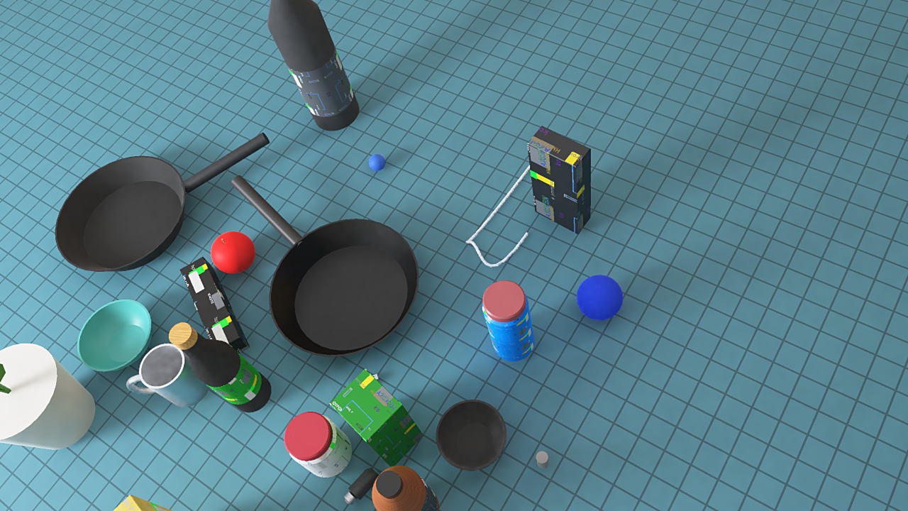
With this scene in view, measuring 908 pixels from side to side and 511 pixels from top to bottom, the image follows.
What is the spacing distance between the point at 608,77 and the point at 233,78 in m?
0.74

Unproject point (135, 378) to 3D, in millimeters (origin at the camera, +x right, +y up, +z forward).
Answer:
(-468, -181, 1077)

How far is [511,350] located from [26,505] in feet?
2.48

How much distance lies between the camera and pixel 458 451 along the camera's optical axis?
101.9 centimetres

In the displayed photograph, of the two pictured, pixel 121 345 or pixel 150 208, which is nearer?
pixel 121 345

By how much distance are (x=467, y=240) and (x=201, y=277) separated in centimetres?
43.7

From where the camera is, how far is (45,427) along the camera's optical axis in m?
1.04

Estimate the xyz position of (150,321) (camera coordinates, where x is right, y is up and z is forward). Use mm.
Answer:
(-482, -105, 1163)

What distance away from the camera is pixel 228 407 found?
111.3 cm

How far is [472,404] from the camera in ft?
3.35

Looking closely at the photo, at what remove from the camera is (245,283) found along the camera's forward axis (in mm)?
1219

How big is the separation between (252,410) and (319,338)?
0.14 m

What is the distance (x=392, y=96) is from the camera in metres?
1.37

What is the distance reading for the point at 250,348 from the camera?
3.797 ft

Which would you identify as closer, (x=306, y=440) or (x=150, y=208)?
(x=306, y=440)

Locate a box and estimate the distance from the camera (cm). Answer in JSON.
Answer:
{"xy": [560, 179], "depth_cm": 106.1}

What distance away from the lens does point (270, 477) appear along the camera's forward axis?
1049 millimetres

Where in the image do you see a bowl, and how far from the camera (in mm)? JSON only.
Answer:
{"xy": [115, 336], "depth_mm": 1204}

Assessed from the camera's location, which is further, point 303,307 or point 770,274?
point 303,307
